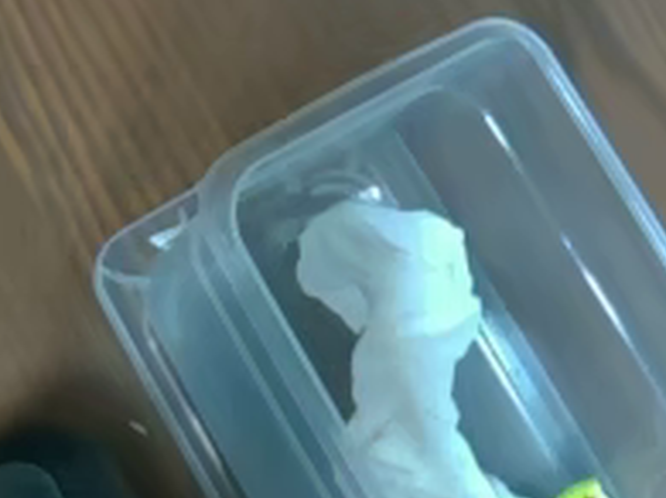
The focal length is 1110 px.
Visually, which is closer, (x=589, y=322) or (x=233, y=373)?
(x=233, y=373)

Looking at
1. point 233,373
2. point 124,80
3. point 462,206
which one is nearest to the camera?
point 233,373

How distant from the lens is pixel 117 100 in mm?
413

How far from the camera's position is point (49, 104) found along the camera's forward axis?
40.0 cm

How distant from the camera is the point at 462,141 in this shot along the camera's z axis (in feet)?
1.433

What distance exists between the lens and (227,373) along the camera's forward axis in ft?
1.266

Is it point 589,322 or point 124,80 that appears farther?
point 589,322

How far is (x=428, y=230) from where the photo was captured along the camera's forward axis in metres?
0.414

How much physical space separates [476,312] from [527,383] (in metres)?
0.060

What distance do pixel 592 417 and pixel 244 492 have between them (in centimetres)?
15.6

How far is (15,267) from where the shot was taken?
37.8cm

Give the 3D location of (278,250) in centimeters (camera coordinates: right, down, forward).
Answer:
(-2.2, 0.1, 41.8)

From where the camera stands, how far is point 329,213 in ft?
1.375

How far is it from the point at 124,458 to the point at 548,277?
0.600 ft

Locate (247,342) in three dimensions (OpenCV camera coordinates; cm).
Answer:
(-2.9, 3.1, 37.4)

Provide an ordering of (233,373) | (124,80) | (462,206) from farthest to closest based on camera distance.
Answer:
1. (462,206)
2. (124,80)
3. (233,373)

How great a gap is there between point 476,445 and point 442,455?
0.045 meters

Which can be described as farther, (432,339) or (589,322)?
(589,322)

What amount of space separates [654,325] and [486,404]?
0.229 feet

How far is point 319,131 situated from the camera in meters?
0.375

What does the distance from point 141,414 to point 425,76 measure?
0.149 meters

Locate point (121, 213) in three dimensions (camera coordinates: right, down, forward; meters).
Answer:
(-0.078, -0.013, 0.402)

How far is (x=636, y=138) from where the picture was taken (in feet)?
1.730
